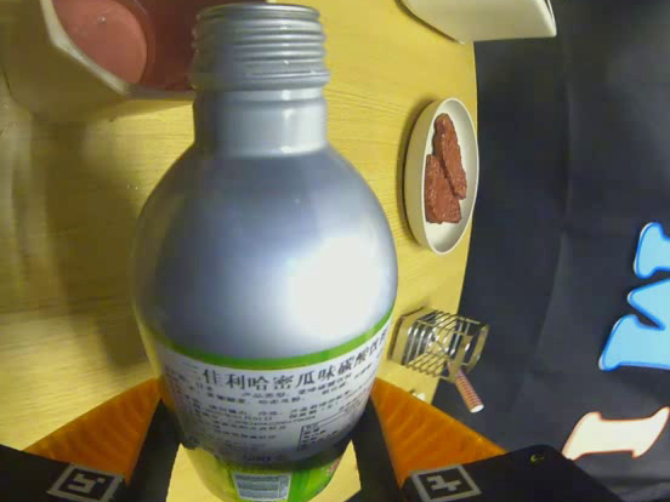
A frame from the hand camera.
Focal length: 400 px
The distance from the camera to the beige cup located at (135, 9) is 0.179 m.
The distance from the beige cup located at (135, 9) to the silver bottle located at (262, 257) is 0.229 m.
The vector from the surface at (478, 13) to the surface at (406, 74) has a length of 0.131 m.
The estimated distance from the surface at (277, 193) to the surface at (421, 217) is 0.375 m.
